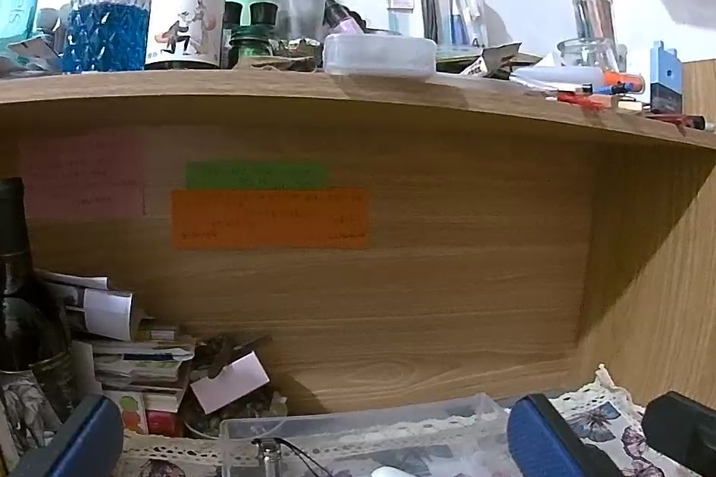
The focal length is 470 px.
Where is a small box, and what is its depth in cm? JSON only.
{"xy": [233, 384], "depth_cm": 43.8}
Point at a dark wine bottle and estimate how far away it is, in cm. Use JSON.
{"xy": [21, 308], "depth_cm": 28.6}
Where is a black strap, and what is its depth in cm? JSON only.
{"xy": [311, 462], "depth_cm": 43.7}
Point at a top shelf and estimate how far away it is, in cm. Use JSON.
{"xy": [286, 96], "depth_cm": 25.5}
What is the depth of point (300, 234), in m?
0.49
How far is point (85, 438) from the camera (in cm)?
8.7
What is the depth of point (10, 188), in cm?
27.1
